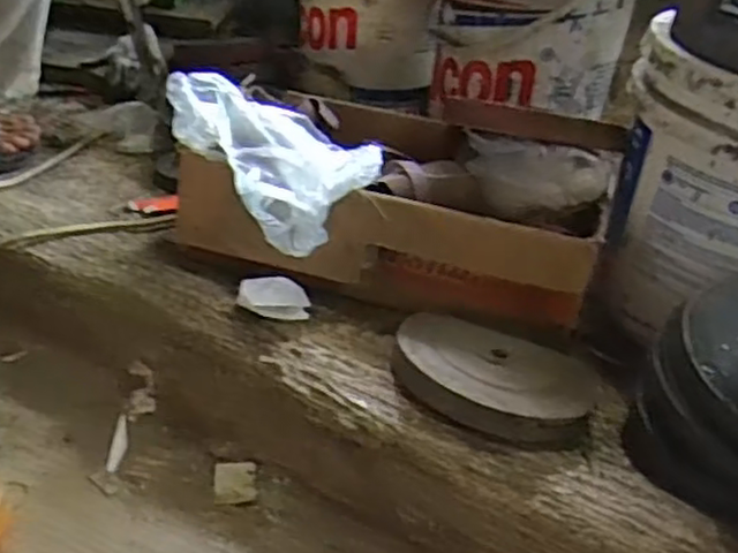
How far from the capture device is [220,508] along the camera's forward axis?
0.767 m

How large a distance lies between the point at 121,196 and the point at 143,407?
0.421 m

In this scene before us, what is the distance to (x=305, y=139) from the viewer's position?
0.905 metres

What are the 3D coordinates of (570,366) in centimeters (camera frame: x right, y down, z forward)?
(21.4, 9.7, 84.4)

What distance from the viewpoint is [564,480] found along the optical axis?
0.713 metres

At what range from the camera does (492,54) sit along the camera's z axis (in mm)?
1149

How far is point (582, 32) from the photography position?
1.133m

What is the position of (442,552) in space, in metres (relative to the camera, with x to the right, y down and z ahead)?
(0.067, 0.252, 0.722)

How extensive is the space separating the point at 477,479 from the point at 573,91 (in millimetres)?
682

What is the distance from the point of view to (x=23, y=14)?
1038mm

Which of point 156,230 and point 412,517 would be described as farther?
point 156,230

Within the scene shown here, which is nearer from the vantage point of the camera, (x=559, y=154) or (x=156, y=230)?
(x=559, y=154)

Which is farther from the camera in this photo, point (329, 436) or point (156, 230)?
point (156, 230)

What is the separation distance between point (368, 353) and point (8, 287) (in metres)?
0.466

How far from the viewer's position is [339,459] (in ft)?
2.512

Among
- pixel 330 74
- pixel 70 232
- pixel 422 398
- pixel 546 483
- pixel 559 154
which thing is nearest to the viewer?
pixel 546 483

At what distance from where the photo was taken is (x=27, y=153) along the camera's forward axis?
118.3 centimetres

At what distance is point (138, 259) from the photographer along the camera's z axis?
935mm

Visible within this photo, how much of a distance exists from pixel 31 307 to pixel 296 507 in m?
0.434

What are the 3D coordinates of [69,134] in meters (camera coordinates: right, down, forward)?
(-0.483, -0.230, 1.276)

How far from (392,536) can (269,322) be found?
10.09 inches

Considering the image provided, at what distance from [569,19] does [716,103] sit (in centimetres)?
40.3

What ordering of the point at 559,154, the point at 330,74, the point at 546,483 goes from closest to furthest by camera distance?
the point at 546,483, the point at 559,154, the point at 330,74
